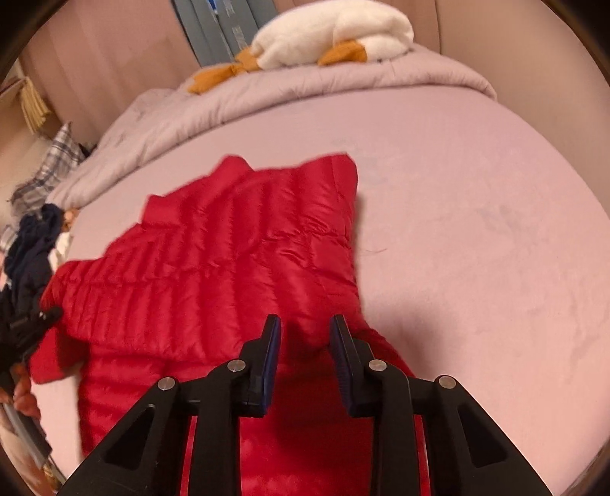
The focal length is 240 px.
Can you tell how far pixel (256, 372) is from the camera?
a) 75 millimetres
b) 147 millimetres
a
Checking: how far is pixel (465, 204) from my camera right now?
a) 448 millimetres
b) 102 millimetres
c) 213 millimetres
c
i need the depth for pixel (113, 189)
a) 1106 millimetres
b) 510 millimetres
b
